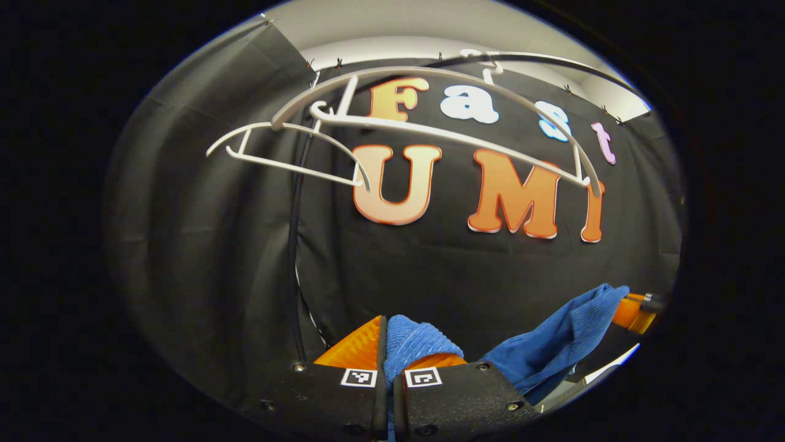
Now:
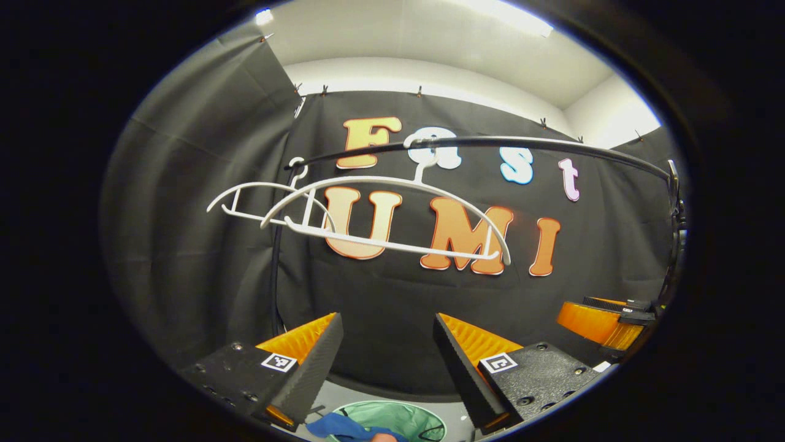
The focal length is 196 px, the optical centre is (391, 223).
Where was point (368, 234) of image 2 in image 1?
[405, 194]
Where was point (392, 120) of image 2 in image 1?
[418, 81]
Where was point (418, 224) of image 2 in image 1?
[462, 180]
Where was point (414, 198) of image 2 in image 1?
[455, 151]
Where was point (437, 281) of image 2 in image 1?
[487, 247]
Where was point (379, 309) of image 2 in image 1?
[422, 285]
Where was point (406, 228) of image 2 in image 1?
[449, 184]
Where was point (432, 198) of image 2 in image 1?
[475, 150]
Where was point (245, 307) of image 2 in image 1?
[263, 290]
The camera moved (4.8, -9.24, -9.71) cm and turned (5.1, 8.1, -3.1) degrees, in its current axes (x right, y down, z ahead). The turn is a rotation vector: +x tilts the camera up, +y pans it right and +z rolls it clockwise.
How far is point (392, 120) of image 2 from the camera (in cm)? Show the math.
Match in image 1: (418, 81)
Lens distortion: too large to triangulate
Depth by eye: about 76.5 cm
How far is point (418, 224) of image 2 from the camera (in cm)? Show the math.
Match in image 1: (462, 180)
Lens distortion: too large to triangulate
Depth by eye: about 72.1 cm
